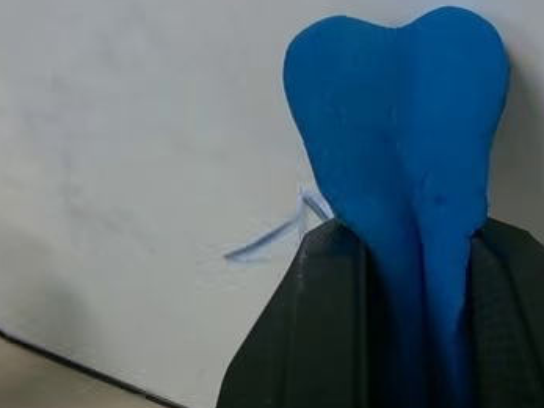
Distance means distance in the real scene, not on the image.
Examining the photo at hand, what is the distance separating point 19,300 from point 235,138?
128mm

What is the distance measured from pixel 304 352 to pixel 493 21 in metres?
0.061

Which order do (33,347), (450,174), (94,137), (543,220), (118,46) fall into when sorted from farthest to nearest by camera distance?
(33,347) > (94,137) > (118,46) > (543,220) > (450,174)

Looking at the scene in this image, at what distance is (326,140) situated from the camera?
9.0 cm

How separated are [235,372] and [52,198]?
0.122 meters

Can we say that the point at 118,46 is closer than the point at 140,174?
Yes

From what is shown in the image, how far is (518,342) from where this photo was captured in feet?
0.216

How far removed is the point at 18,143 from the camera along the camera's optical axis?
16.8 cm

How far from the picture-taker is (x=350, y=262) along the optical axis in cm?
7.8

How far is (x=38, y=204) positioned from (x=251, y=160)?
7.8 centimetres

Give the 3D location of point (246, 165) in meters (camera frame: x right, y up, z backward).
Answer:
(-0.005, 0.008, -0.136)

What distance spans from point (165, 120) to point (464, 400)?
0.286ft

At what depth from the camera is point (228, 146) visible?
135 millimetres

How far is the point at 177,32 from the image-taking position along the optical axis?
0.122 meters

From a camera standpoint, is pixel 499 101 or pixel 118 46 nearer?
pixel 499 101

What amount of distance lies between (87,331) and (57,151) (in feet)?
0.256

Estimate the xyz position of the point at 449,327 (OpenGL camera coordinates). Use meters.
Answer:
(0.024, -0.017, -0.083)

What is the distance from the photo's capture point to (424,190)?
86 mm

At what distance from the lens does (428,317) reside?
8.4 cm

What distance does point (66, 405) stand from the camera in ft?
0.740

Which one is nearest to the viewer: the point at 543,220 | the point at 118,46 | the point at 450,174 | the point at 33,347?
the point at 450,174

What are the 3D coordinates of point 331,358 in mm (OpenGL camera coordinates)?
(6, -16, -65)

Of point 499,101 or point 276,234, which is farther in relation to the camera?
point 276,234
